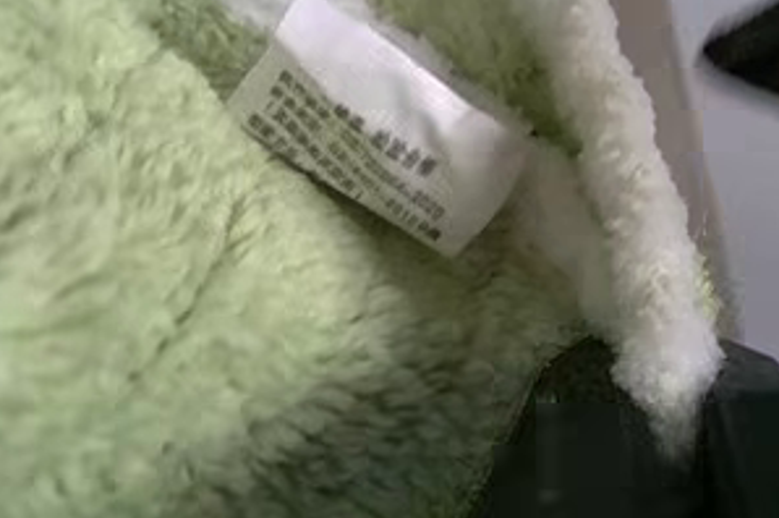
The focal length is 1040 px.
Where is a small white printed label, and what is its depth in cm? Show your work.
Position in the image: (377, 121)
Edges: (265, 53), (503, 205)
Apparent size = √((503 − 265)² + (205 − 53)²) = 282 px
Physical size ≈ 2.5 cm
Depth = focal length × physical size ÷ apparent size = 1040 × 2.5 ÷ 282 = 9.2 cm
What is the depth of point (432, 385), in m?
0.093
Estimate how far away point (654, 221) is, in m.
0.086
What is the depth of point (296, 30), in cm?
9.0
